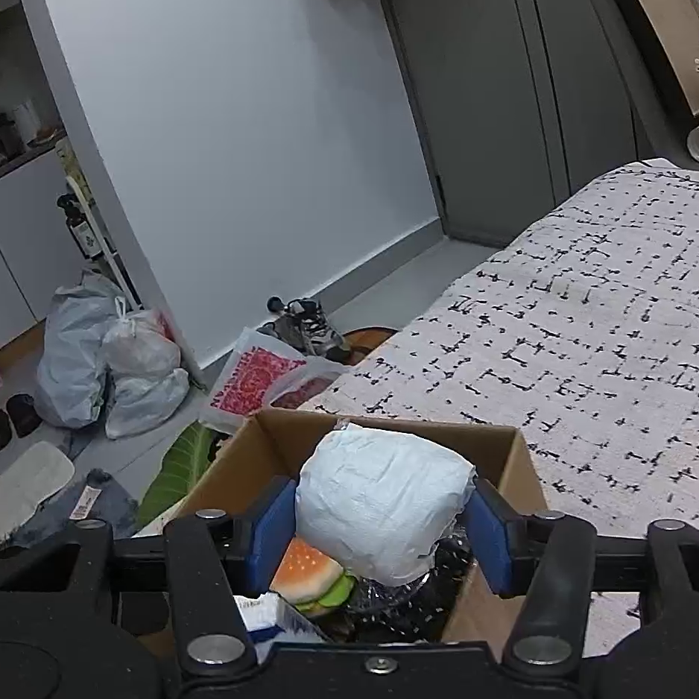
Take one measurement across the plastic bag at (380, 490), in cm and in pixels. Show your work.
Actual span ≈ 3.6 cm
Edges: (340, 564), (412, 434)
Span in the image = √((412 - 340)² + (564 - 434)²) = 149 px
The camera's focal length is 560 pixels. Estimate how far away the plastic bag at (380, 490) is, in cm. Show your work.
Distance = focal length × actual span / span in the image = 560 × 3.6 / 149 = 13.5 cm
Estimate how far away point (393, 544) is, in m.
0.121
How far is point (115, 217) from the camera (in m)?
1.209
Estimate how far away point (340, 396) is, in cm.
43.2
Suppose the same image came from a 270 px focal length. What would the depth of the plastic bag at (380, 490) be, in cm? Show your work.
Distance = focal length × actual span / span in the image = 270 × 3.6 / 149 = 6.5 cm
